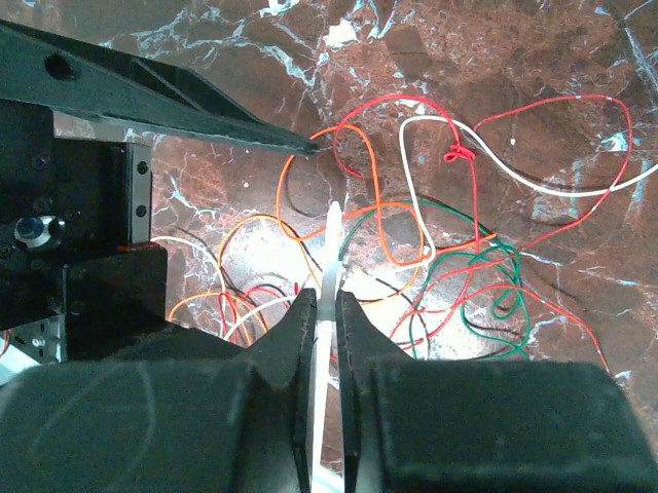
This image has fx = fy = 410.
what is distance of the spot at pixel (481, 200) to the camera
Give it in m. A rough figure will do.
Approximately 0.25 m
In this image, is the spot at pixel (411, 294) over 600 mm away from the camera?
No
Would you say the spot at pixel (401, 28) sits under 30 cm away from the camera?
Yes
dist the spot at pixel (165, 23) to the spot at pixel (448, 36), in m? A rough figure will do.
Approximately 0.21 m
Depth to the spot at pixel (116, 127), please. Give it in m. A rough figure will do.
Approximately 0.34 m
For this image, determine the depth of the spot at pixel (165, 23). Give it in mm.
Approximately 297 mm
